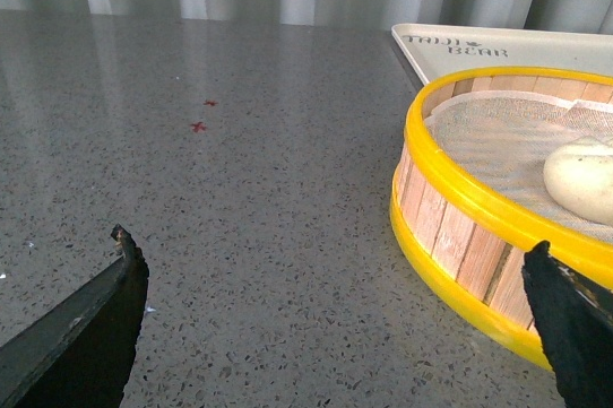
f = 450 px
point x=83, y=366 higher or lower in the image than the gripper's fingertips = lower
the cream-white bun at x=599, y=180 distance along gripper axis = 12 cm
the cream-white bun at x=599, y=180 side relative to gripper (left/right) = right
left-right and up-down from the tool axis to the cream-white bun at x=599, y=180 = right by 15 cm / down by 5 cm
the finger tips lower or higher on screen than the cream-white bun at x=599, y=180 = lower
